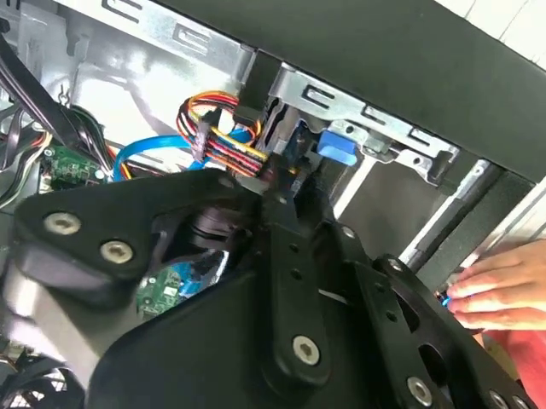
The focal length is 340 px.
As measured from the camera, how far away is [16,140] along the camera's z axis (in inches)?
8.19

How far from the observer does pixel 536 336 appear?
553mm

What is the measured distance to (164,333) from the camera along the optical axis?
61 millimetres

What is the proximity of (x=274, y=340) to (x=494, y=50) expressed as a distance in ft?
0.395

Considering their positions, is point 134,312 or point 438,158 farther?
point 438,158

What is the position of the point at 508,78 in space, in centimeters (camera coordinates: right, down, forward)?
(8.5, -4.4, 11.9)

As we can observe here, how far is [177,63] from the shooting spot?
0.882 ft

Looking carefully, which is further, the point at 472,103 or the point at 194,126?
the point at 194,126

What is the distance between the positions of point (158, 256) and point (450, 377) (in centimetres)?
8.3

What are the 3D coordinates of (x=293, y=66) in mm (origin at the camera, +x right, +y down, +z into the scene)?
(7, -47, 116)

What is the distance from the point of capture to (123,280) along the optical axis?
0.211 ft

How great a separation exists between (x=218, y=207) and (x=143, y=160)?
0.719 feet

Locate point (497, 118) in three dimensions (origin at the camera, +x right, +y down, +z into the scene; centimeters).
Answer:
(8.6, -3.2, 12.7)

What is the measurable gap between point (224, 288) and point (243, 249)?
0.106ft

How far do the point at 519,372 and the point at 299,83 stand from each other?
0.727 meters

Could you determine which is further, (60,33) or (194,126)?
(60,33)

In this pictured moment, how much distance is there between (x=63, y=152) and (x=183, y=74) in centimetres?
12.2

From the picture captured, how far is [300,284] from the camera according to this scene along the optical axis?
0.079 meters

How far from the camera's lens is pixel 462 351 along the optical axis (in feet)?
0.284

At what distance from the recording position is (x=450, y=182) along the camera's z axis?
5.69 inches

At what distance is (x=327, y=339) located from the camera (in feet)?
0.221

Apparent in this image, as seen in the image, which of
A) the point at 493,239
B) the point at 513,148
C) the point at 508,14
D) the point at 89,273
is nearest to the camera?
the point at 89,273

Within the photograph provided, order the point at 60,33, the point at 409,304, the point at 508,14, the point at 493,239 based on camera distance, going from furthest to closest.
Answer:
the point at 493,239 > the point at 508,14 > the point at 60,33 > the point at 409,304
